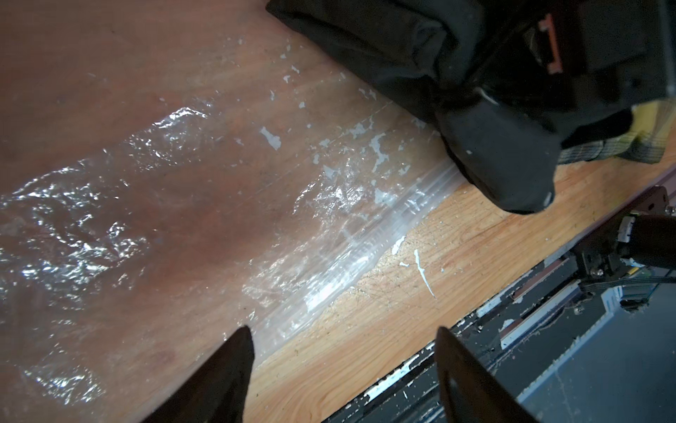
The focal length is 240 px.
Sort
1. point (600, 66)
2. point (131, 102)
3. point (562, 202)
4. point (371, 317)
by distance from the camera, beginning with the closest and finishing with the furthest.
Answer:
point (600, 66) → point (131, 102) → point (371, 317) → point (562, 202)

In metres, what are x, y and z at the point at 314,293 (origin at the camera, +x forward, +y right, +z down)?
(0.206, -0.023, 0.071)

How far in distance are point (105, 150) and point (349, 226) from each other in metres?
0.19

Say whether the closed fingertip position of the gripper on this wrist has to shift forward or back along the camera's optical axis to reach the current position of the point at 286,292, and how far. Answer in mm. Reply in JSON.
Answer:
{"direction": "forward", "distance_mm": 104}

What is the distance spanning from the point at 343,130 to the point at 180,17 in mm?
143

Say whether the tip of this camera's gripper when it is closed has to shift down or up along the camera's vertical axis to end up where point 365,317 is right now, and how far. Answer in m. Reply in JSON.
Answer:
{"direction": "down", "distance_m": 0.046}

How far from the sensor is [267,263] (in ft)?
0.64

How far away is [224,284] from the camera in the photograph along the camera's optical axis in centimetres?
18.5

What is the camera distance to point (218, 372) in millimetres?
74

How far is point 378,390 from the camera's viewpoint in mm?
227

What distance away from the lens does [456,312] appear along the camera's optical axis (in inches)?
9.81

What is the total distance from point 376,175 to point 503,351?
0.796 ft

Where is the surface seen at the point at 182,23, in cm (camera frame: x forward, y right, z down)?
(17.5, -11.7, -12.6)

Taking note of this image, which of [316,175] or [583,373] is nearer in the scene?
[316,175]

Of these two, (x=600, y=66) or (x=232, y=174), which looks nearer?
(x=600, y=66)

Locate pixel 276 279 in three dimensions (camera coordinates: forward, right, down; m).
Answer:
(0.197, -0.053, 0.057)

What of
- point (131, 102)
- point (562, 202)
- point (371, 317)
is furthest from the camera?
point (562, 202)

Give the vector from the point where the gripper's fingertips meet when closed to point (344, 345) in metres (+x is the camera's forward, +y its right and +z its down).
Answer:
(0.119, 0.003, 0.068)

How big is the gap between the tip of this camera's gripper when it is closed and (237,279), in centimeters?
12.4

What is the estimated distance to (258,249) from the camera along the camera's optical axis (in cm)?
19.2

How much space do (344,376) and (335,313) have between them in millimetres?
57

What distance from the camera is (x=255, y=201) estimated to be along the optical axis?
19.1cm

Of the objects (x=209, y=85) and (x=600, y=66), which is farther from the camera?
(x=209, y=85)

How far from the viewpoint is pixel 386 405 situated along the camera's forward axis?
0.23 metres

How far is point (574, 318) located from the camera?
30.3 centimetres

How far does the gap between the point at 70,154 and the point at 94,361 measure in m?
0.13

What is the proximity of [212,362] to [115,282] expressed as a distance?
148 mm
